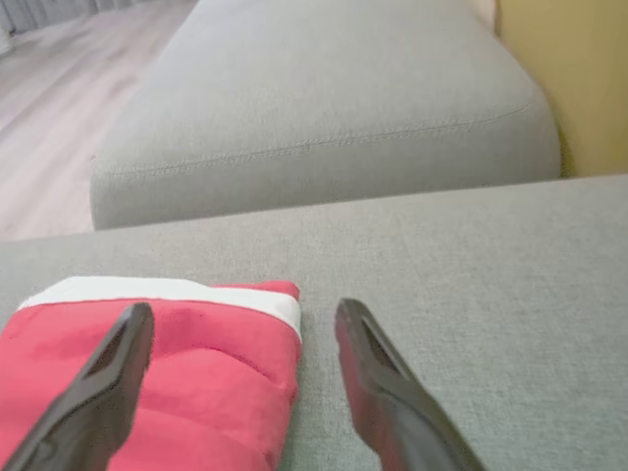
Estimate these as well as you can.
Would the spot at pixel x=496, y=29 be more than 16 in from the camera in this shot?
Yes.
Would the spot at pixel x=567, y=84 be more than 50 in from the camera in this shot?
No.
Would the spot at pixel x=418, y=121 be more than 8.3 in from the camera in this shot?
Yes.
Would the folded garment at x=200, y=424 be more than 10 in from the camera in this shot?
No.
